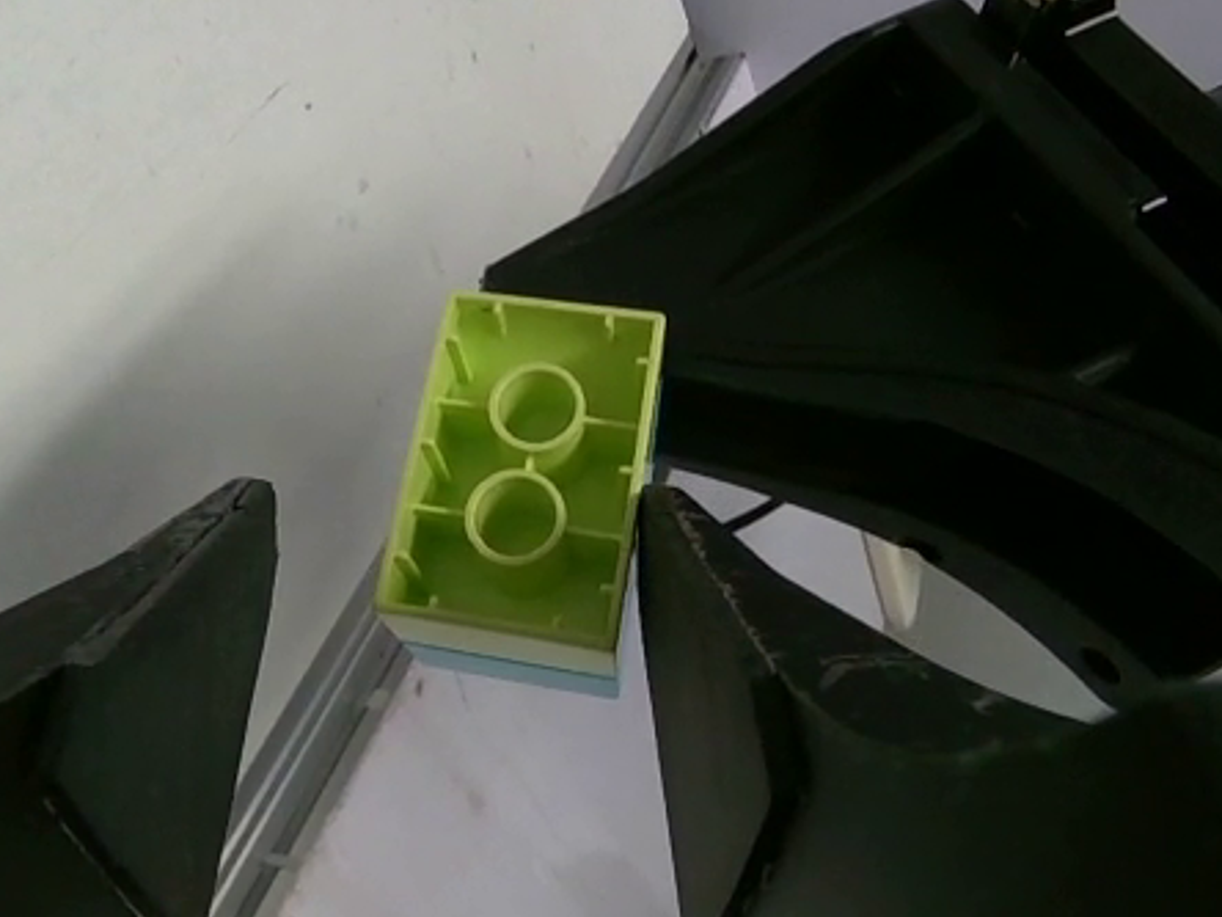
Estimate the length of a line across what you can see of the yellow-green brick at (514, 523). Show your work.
True span ~ 4.9 cm
Edges: (494, 659), (547, 305)
Apparent span = sqrt((547 - 494)**2 + (659 - 305)**2) = 358 px
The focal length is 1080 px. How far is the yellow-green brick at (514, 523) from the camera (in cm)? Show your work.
Distance from the camera = focal length * true span / apparent span = 1080 * 4.9 / 358 = 14.8 cm
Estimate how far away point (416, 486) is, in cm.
14.4
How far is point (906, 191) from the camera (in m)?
0.161
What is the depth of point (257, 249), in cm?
35.8
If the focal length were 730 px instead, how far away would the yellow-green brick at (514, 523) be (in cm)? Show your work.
Distance from the camera = focal length * true span / apparent span = 730 * 4.9 / 358 = 10.0 cm
